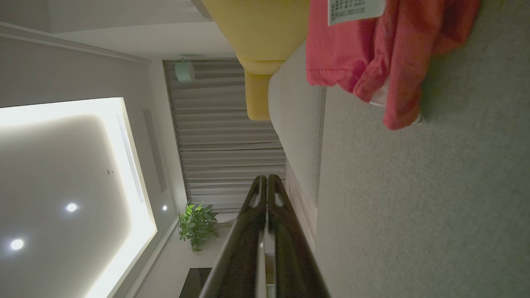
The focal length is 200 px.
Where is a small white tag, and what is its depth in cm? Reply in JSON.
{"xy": [346, 10], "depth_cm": 12.2}
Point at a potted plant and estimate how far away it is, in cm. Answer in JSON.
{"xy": [197, 220], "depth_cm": 343.3}
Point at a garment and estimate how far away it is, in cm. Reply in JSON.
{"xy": [363, 51], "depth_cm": 14.2}
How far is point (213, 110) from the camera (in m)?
3.64
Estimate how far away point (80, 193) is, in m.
2.21
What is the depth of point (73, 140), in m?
2.14
